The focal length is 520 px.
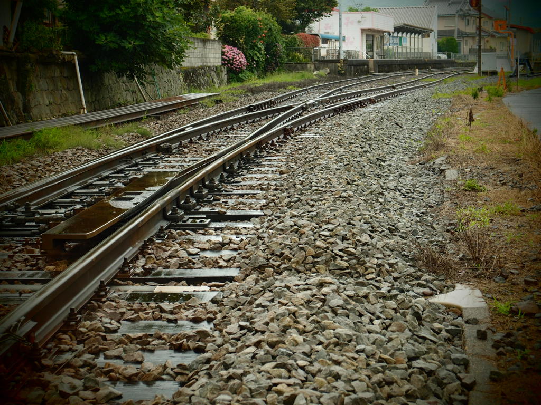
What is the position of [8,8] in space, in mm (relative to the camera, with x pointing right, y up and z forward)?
(-6683, 4970, 13219)

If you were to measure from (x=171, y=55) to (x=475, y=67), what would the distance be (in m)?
35.0

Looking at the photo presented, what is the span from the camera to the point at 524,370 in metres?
2.80

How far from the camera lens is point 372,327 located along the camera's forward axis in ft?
10.5

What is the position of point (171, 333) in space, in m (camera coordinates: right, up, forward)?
(-0.63, -0.83, 3.28)

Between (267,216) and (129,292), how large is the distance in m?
2.01

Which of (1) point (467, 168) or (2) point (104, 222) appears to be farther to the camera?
(1) point (467, 168)

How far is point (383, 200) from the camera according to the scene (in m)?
6.24

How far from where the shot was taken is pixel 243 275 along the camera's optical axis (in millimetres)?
4078

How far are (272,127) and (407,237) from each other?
7018 mm

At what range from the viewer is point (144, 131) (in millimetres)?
11586

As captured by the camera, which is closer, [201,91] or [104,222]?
[104,222]

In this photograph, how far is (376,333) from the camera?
3170mm

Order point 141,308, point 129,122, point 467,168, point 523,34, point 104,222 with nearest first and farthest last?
point 141,308
point 104,222
point 467,168
point 129,122
point 523,34

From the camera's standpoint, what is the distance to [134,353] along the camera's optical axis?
304 cm

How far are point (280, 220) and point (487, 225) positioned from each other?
2.20 meters

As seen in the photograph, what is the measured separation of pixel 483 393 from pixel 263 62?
97.5 ft

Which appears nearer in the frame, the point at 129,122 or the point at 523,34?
the point at 129,122

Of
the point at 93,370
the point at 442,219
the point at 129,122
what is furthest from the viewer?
the point at 129,122

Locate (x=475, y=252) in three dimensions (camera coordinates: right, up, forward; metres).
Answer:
(1.78, -0.43, 4.50)

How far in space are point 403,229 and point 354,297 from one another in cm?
193

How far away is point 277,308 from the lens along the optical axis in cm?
337

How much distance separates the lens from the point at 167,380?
2830 millimetres
